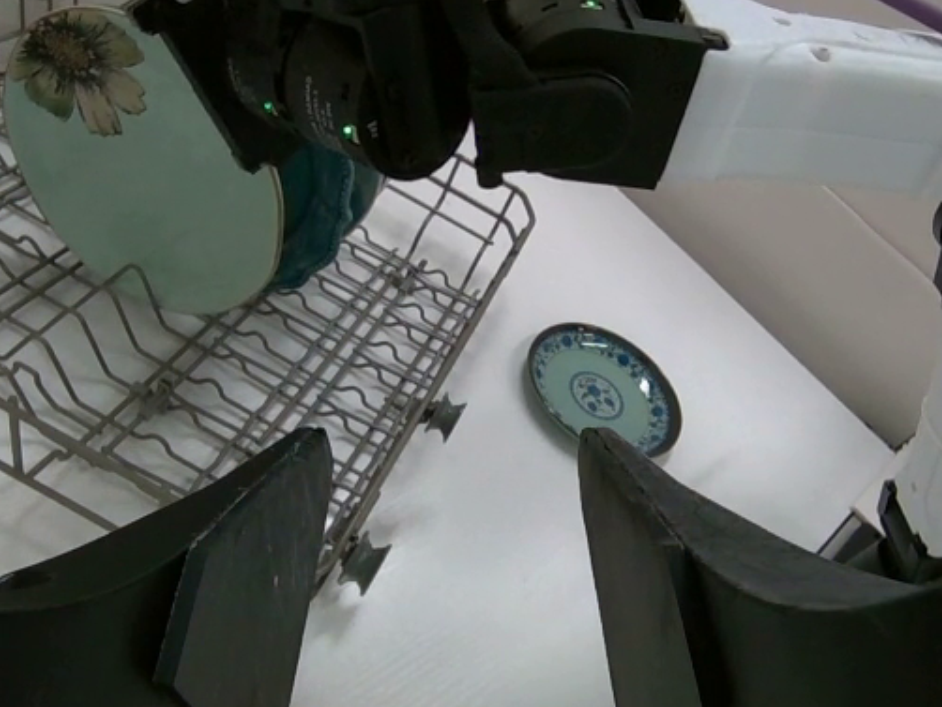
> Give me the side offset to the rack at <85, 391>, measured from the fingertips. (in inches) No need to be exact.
Left: 10 in
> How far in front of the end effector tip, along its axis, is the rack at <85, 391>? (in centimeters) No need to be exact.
19 cm
